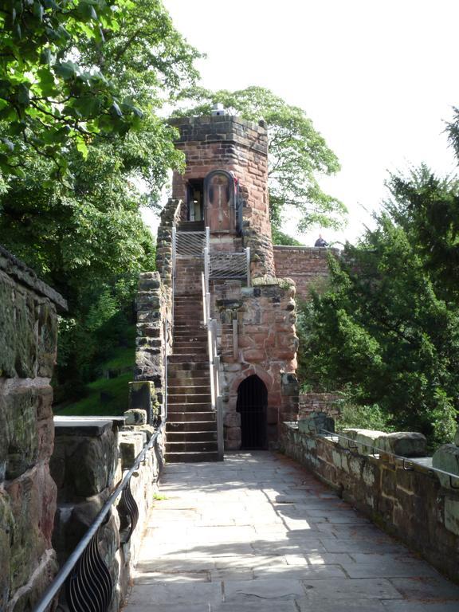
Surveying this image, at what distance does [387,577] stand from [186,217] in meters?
21.3

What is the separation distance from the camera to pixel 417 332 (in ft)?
45.0

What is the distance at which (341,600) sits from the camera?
4297mm

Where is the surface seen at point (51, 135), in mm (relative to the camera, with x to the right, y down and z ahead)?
(-1241, -1185, 4664)

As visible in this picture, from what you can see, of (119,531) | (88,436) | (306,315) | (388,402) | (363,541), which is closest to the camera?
(88,436)

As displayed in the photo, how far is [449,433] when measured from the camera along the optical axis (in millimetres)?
11547

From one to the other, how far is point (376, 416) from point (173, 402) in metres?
5.66

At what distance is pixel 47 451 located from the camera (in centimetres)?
239

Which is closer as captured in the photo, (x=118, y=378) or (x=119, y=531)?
(x=119, y=531)

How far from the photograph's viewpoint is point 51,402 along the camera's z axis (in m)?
2.51

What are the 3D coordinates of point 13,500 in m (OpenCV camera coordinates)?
(-0.64, 0.57, 1.97)

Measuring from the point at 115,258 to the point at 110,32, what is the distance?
7.13m

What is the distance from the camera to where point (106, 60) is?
1944cm

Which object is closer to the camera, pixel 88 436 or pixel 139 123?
pixel 88 436

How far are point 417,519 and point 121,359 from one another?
814 inches

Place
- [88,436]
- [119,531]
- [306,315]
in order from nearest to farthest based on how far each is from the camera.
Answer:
[88,436] → [119,531] → [306,315]

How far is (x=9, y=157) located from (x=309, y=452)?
277 inches

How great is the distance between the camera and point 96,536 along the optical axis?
122 inches

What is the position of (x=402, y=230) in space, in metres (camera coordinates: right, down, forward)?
(3.97, -1.73, 15.40)

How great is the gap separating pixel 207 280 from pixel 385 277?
15.9 ft

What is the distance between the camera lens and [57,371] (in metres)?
22.3

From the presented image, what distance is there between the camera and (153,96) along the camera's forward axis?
17.6m

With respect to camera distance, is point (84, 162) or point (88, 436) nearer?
point (88, 436)
